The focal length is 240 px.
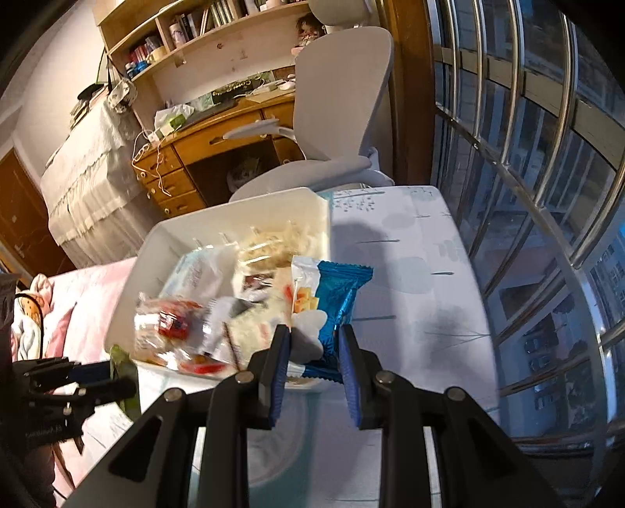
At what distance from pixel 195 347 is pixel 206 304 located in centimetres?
5.0

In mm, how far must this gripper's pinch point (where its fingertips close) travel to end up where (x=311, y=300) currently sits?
19

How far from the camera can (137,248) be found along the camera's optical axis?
137.2cm

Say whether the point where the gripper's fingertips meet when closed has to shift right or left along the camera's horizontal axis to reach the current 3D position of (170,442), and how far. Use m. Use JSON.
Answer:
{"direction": "left", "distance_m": 0.041}

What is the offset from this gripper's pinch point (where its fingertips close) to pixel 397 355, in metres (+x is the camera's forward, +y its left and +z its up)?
(0.108, -0.091, -0.058)

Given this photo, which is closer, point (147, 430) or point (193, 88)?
point (147, 430)

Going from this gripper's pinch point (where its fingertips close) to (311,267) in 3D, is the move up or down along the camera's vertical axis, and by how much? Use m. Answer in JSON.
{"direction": "up", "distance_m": 0.037}

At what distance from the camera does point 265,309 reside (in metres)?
0.218

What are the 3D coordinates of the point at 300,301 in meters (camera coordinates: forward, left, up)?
(0.134, 0.007, -0.019)

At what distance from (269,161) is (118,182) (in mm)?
991

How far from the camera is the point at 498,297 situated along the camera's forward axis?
1.288 feet

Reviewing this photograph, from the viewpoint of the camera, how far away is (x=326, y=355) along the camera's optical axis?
0.120 meters

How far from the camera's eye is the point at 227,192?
1427 millimetres

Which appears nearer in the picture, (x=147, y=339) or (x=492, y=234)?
(x=147, y=339)

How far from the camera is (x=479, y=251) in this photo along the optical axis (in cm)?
47.6

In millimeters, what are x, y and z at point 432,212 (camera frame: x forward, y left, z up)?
(349, -194, 91)

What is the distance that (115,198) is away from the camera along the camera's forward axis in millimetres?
1013

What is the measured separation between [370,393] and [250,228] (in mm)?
329

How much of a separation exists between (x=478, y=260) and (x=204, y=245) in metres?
0.607

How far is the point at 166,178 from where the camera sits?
1054 mm

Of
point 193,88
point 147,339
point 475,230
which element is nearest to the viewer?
point 147,339

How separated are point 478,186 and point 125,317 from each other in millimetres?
715

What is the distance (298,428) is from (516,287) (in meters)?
0.429

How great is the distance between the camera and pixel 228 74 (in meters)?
1.022

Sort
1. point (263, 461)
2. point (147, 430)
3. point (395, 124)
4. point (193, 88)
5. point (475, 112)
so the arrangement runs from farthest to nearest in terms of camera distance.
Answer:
point (193, 88)
point (395, 124)
point (475, 112)
point (263, 461)
point (147, 430)

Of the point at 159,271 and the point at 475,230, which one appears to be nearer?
the point at 159,271

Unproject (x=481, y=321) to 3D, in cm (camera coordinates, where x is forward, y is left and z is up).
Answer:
(23.2, -20.3, -6.3)
